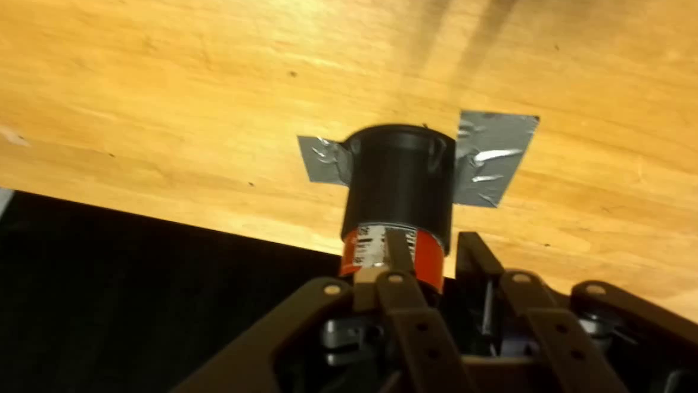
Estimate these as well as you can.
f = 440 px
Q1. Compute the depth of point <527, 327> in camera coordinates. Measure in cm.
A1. I'd say 9.7 centimetres.

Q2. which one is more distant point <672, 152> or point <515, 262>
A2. That's point <515, 262>.

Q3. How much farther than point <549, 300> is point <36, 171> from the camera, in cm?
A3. Depth difference is 37.3 centimetres.

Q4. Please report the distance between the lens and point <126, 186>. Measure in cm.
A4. Close to 47.9 centimetres.

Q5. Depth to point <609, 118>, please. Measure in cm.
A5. The depth is 26.0 centimetres.

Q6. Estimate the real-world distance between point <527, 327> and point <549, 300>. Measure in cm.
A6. Around 2.3 centimetres.

